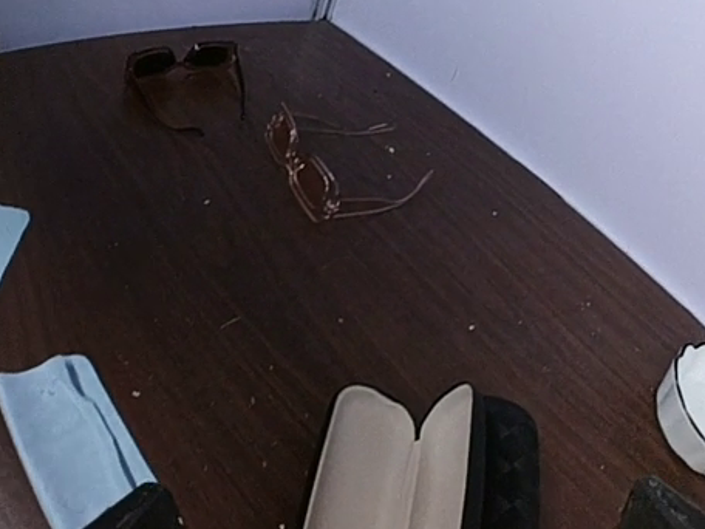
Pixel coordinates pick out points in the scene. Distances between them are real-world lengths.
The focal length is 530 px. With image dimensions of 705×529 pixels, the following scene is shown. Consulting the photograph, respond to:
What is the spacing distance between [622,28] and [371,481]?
0.571 m

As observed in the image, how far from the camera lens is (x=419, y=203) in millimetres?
535

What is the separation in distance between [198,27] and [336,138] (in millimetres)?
330

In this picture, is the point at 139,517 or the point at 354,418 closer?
the point at 139,517

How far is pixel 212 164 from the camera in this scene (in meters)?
0.487

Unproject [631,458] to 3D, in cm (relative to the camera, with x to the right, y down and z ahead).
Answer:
(22.7, 16.4, 37.0)

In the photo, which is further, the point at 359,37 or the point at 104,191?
the point at 359,37

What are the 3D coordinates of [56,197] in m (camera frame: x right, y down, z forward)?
(-0.255, -0.054, 0.399)

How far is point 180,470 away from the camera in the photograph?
28.3 centimetres

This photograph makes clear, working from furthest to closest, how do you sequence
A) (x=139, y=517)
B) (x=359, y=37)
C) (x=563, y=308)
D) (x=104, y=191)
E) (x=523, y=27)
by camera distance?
(x=359, y=37) > (x=523, y=27) > (x=563, y=308) > (x=104, y=191) > (x=139, y=517)

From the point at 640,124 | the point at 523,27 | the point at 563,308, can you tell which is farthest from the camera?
the point at 523,27

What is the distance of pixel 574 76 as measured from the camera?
0.598 metres

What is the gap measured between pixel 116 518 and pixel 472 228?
48.8cm

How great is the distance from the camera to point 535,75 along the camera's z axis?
63.8cm

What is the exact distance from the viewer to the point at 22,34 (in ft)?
1.895

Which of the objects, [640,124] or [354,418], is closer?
[354,418]

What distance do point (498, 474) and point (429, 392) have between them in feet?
0.300

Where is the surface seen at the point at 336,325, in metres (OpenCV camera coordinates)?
(-0.012, 0.046, 0.394)

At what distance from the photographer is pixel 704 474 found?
37.1 cm

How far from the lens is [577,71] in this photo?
1.945ft

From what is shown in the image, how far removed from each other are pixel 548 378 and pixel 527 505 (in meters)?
0.151

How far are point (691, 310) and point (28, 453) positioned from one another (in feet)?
2.266

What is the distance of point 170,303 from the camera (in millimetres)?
364
